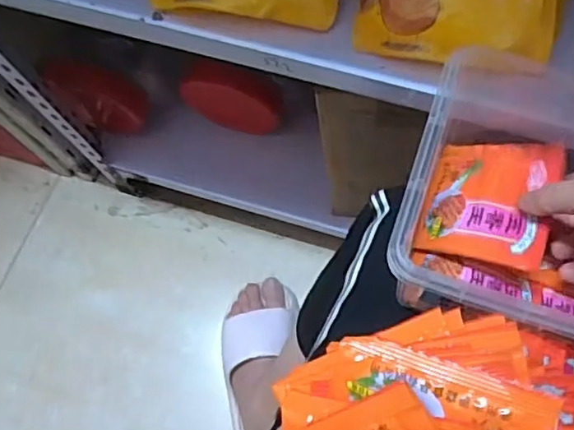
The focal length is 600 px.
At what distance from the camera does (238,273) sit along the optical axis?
2.883 feet

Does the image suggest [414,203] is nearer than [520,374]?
No

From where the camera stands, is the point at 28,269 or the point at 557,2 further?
the point at 28,269

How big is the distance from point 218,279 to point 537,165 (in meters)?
0.576

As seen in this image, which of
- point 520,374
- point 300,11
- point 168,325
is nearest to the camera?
point 520,374

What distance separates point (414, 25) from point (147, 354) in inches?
25.14

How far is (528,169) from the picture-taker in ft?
1.290

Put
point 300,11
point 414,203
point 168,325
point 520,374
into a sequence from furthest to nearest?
point 168,325, point 300,11, point 414,203, point 520,374

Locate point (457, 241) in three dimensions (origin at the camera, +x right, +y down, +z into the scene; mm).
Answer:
(117, 18, 397)

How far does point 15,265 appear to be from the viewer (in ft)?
3.036

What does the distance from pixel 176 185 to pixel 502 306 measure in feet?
2.065

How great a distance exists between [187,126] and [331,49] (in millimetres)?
404

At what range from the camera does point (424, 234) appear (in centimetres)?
42.3

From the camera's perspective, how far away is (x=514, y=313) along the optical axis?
0.309 m

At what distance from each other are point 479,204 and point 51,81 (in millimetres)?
557

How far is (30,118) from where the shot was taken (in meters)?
0.785

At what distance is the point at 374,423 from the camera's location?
0.698 ft

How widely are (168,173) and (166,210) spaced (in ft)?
0.309

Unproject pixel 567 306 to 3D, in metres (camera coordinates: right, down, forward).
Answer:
(0.200, 0.065, 0.405)

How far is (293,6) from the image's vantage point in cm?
42.5

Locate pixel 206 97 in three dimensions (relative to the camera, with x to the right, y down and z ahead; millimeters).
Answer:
(-96, -143, 745)

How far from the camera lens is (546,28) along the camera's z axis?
38.5 cm

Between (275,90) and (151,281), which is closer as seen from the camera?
(275,90)
